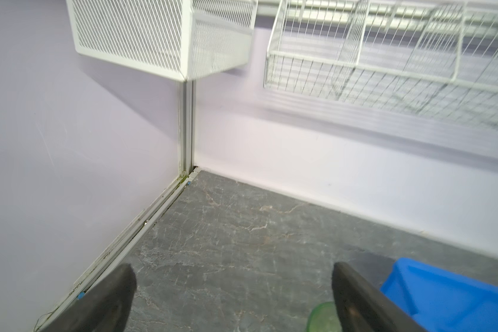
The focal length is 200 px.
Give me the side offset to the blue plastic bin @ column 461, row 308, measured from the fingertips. 0.332 metres right to line up with the blue plastic bin @ column 461, row 308.
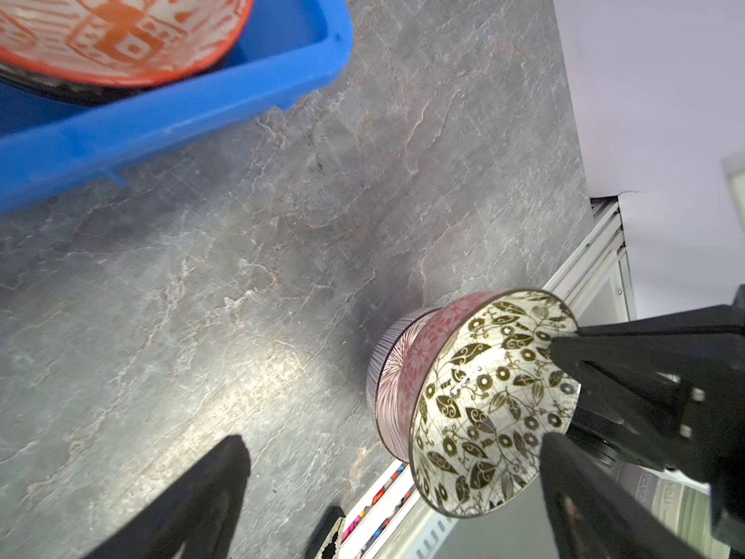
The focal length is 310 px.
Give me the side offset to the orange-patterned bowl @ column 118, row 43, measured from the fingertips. 0.107 metres left to line up with the orange-patterned bowl @ column 118, row 43.
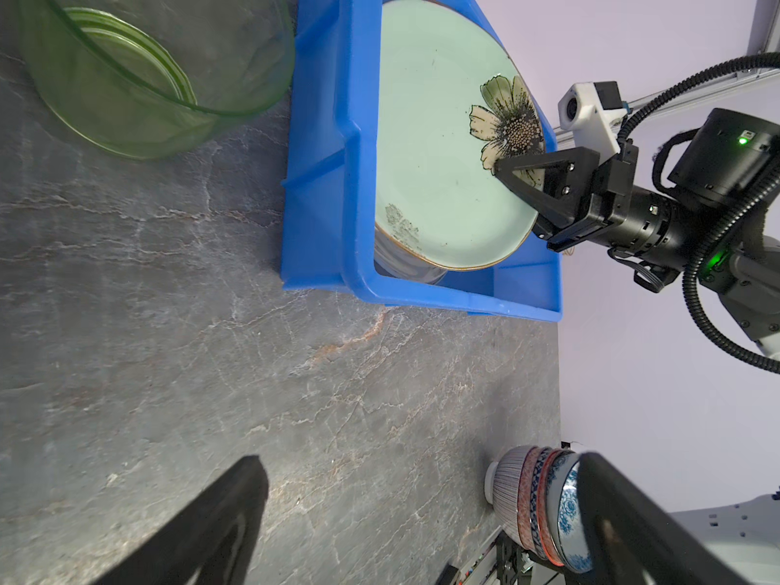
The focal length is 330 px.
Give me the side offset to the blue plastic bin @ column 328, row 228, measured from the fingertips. 0.047 metres left to line up with the blue plastic bin @ column 328, row 228.
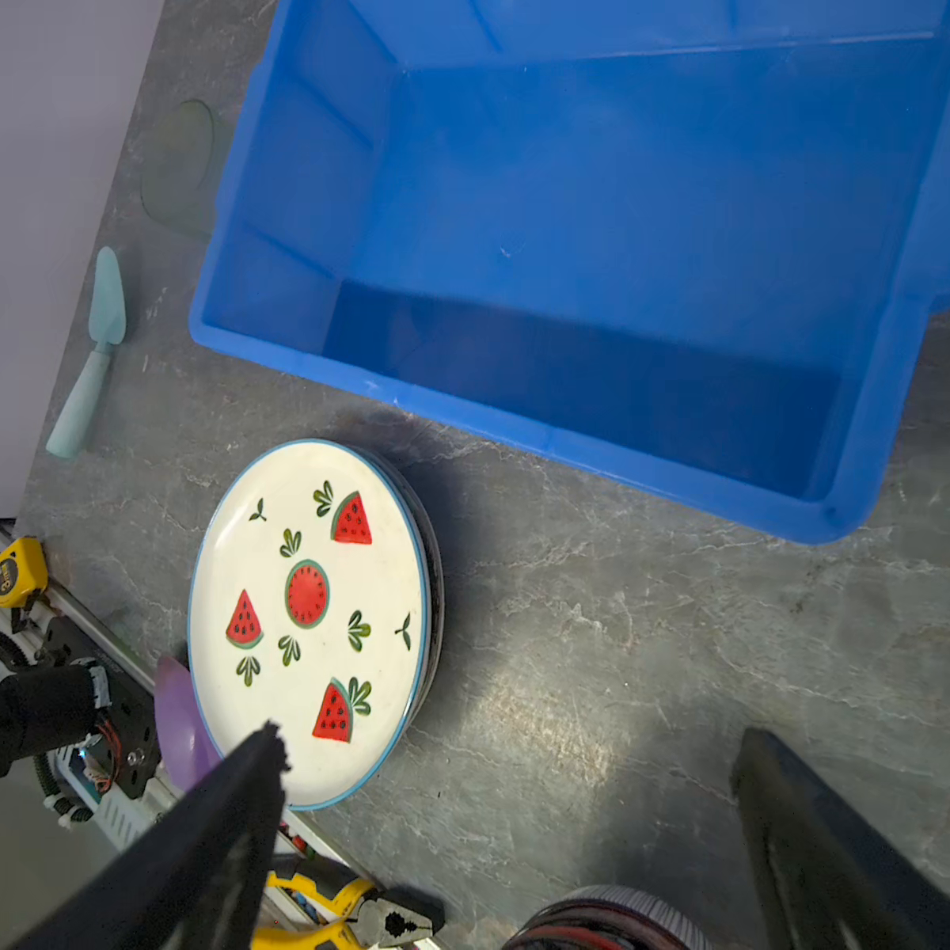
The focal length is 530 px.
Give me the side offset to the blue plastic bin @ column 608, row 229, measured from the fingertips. 0.061 metres right to line up with the blue plastic bin @ column 608, row 229.
